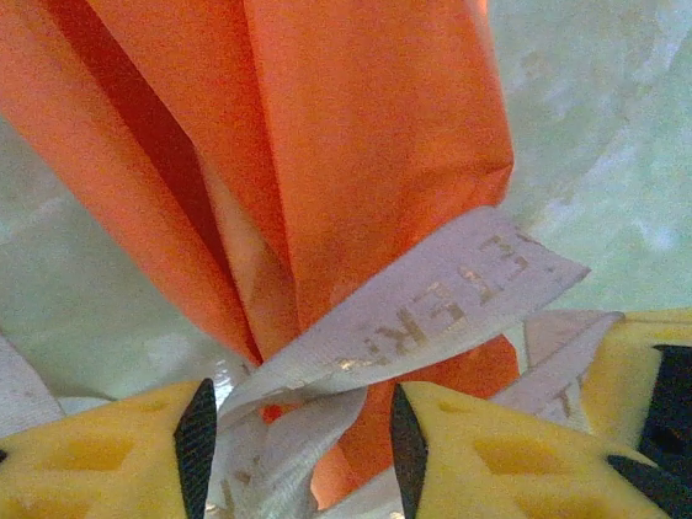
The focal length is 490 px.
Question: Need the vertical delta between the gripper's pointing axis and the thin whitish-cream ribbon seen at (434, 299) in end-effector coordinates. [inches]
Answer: Up: 0.4 inches

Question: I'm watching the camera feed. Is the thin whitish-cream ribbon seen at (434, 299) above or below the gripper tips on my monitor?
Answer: Above

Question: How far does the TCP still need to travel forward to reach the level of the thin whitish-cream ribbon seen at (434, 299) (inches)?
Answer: ~0.4 inches

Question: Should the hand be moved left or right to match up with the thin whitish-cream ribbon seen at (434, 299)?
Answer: Right

